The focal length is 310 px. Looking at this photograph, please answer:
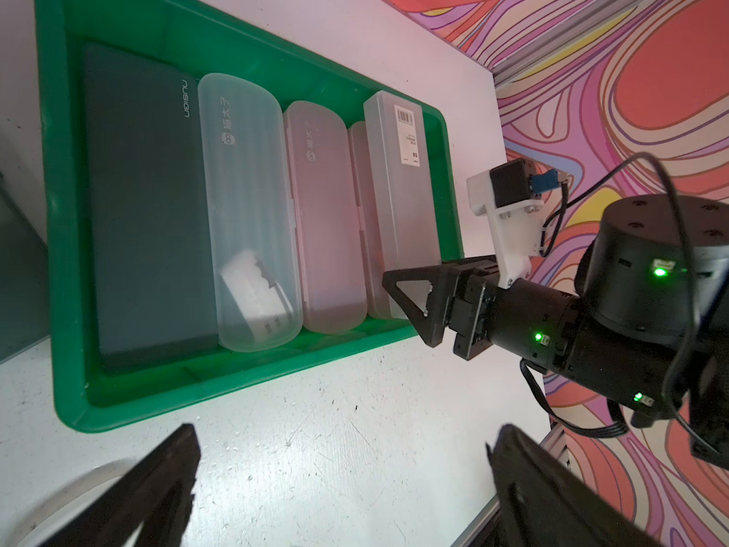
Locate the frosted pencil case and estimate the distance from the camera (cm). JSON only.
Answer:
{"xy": [399, 189], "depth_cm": 32.7}

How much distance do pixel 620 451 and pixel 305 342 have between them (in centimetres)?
69.6

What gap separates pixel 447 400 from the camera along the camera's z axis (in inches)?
16.98

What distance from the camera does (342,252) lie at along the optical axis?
1.013 feet

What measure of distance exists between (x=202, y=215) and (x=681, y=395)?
327 mm

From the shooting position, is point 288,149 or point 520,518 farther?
point 288,149

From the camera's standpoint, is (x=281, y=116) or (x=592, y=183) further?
(x=592, y=183)

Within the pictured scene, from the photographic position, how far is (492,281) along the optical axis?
25.3 centimetres

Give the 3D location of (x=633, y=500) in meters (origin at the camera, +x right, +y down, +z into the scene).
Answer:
(0.499, 0.397, 0.611)

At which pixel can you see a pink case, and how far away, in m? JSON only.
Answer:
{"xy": [358, 189], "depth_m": 0.336}

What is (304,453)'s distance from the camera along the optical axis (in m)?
0.28

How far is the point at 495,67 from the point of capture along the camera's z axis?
2.251 feet

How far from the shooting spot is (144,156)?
195 millimetres

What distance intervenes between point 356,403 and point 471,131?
49.1 cm

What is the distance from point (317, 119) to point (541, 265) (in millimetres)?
589

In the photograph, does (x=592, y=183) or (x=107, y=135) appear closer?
(x=107, y=135)

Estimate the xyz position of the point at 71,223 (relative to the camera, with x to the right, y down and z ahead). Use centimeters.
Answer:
(-14.7, -2.3, 14.4)

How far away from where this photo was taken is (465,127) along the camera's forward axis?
0.56m

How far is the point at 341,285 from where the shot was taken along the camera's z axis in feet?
1.00

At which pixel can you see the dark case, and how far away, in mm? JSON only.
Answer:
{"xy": [147, 214], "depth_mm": 193}
